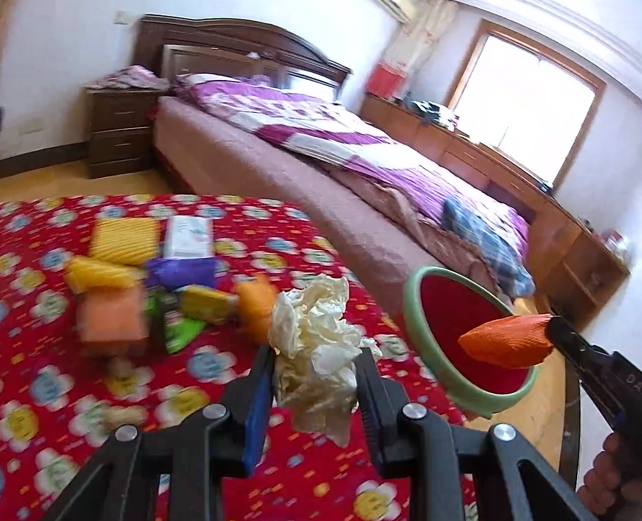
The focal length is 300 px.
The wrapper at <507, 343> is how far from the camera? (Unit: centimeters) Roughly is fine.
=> 20 centimeters
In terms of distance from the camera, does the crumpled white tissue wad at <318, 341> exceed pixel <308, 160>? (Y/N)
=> N
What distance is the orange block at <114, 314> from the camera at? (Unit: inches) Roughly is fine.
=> 7 inches
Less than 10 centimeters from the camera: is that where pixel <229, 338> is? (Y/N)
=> N
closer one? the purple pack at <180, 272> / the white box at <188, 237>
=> the purple pack
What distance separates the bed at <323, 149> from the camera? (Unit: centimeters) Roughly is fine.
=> 108 centimeters
